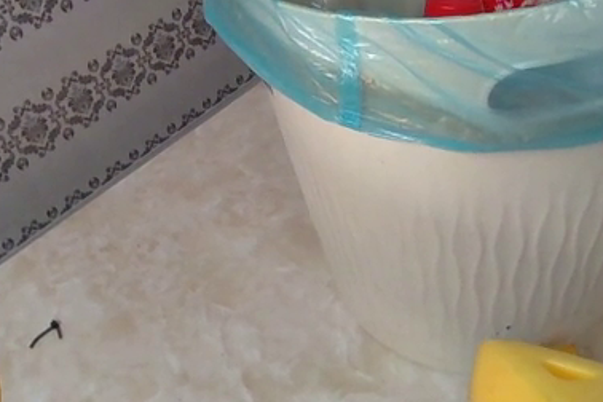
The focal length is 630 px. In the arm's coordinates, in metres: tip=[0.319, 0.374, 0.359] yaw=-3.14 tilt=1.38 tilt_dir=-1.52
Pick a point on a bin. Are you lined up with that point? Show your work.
Bin: pixel (471, 224)
Going straight down, the gripper lands: below the image
Error right in the image ~ 0.082 m
Error up in the image ~ 0.170 m
Image right, in the arm's axes = (cos(yaw), sin(yaw)) = (cos(-3.14), sin(-3.14)) = (-1.000, -0.002)
Image up, in the arm's axes = (-sin(yaw), cos(yaw)) = (0.002, -1.000)
Move = error right * image right + error up * image up = 0.082 * (-1.000, -0.002) + 0.170 * (0.002, -1.000) = (-0.082, -0.170) m
Target = tip + move = (0.319, 0.374) + (-0.082, -0.170) = (0.237, 0.204) m
Length of the move = sqrt((-0.082)**2 + (-0.170)**2) = 0.189 m
Lined up (within 0.02 m)? 0.189 >= 0.02, so no
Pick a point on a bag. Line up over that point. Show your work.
Bag: pixel (359, 63)
Going straight down, the gripper lands: below the image
Error right in the image ~ 0.040 m
Error up in the image ~ 0.176 m
Image right, in the arm's axes = (cos(yaw), sin(yaw)) = (cos(-3.14), sin(-3.14)) = (-1.000, -0.002)
Image up, in the arm's axes = (-sin(yaw), cos(yaw)) = (0.002, -1.000)
Move = error right * image right + error up * image up = 0.040 * (-1.000, -0.002) + 0.176 * (0.002, -1.000) = (-0.040, -0.176) m
Target = tip + move = (0.319, 0.374) + (-0.040, -0.176) = (0.279, 0.198) m
Length of the move = sqrt((-0.040)**2 + (-0.176)**2) = 0.180 m
Lined up before moving (within 0.02 m)? 0.180 >= 0.02, so no
